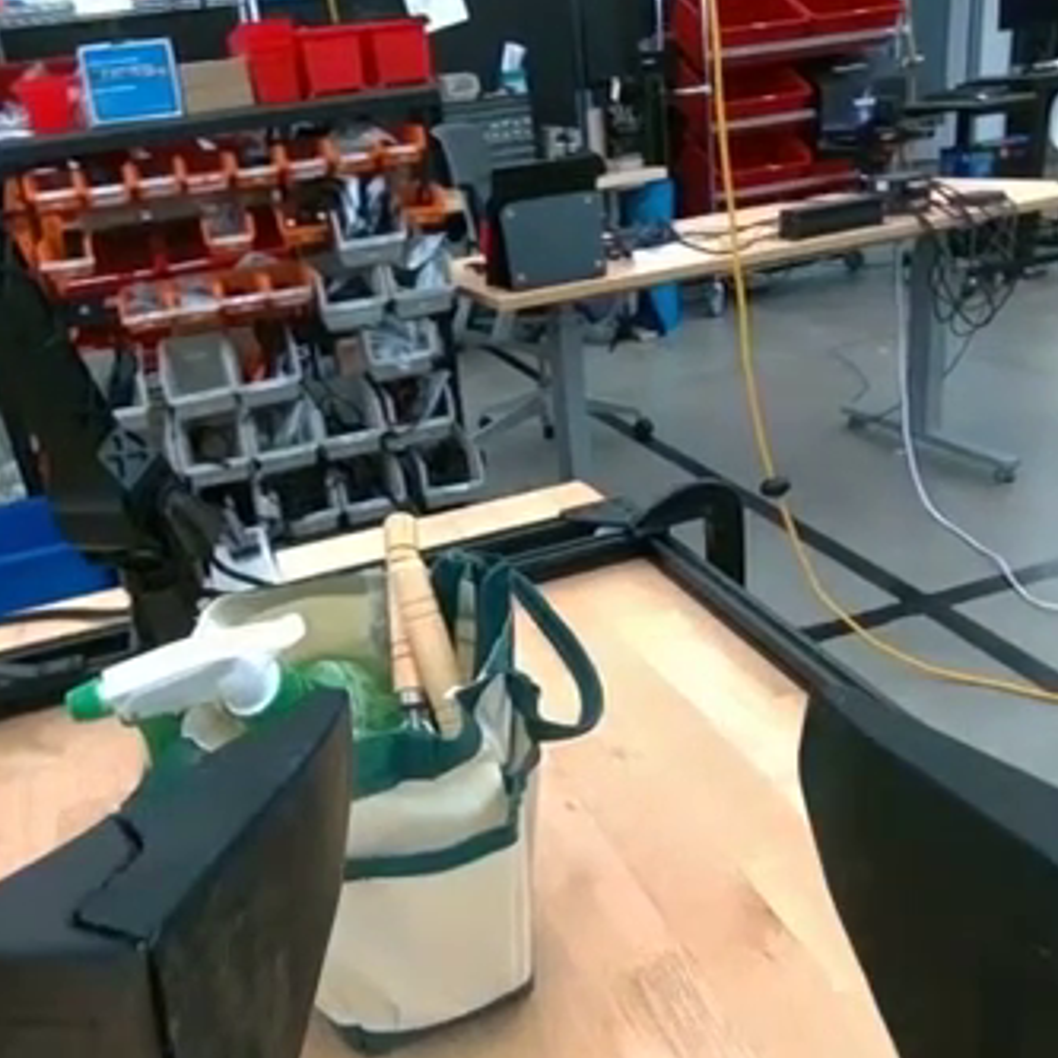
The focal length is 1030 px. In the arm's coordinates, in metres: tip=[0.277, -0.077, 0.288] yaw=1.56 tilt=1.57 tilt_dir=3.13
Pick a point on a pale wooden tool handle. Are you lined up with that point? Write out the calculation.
Pale wooden tool handle: pixel (414, 608)
Going straight down, the gripper lands: below the picture
Gap right in the picture ≈ -0.055 m
Gap up in the picture ≈ 0.336 m
Picture right, in the arm's axes = (cos(yaw), sin(yaw)) = (cos(1.56), sin(1.56)) = (0.011, 1.000)
Picture up, in the arm's axes = (-sin(yaw), cos(yaw)) = (-1.000, 0.011)
Move = gap right * picture right + gap up * picture up = -0.055 * (0.011, 1.000) + 0.336 * (-1.000, 0.011) = (-0.337, -0.051) m
Target = tip + move = (0.277, -0.077) + (-0.337, -0.051) = (-0.060, -0.128) m
Distance to move = sqrt((-0.337)^2 + (-0.051)^2) = 0.341 m
Lined up (within 0.02 m)? 0.341 >= 0.02, so no
